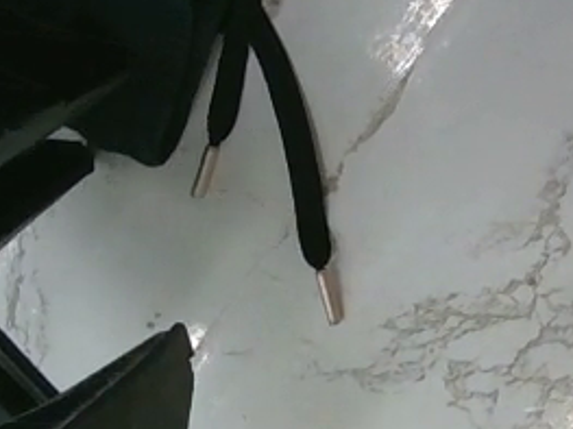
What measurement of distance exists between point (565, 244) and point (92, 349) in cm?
20.0

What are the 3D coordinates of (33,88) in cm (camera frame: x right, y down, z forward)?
(-7.3, -3.7, 26.5)

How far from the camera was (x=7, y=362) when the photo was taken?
0.387 metres

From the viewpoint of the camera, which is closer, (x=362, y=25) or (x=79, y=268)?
(x=362, y=25)

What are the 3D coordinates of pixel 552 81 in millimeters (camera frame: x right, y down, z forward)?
(79, -40, 246)

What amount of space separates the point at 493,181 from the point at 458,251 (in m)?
0.026

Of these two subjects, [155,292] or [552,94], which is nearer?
[552,94]

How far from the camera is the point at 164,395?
0.136m

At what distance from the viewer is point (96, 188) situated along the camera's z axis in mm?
341

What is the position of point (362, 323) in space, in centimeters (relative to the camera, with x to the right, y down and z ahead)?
(2.7, 3.8, 29.4)

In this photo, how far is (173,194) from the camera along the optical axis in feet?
1.062

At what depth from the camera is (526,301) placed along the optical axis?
26.3 cm

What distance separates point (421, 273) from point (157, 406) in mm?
161

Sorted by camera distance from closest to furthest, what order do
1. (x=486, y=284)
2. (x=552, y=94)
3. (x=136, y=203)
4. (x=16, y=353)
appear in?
(x=552, y=94) < (x=486, y=284) < (x=136, y=203) < (x=16, y=353)

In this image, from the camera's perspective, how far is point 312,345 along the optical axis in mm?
306

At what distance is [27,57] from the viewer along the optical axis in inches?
10.62

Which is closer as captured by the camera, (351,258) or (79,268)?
(351,258)

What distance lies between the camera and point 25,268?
369 mm

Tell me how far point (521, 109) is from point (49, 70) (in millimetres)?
144

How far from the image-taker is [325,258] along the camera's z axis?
0.958ft

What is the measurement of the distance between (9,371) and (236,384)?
118 mm

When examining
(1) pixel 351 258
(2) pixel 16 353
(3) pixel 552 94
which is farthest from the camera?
(2) pixel 16 353

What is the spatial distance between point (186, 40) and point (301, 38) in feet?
0.122
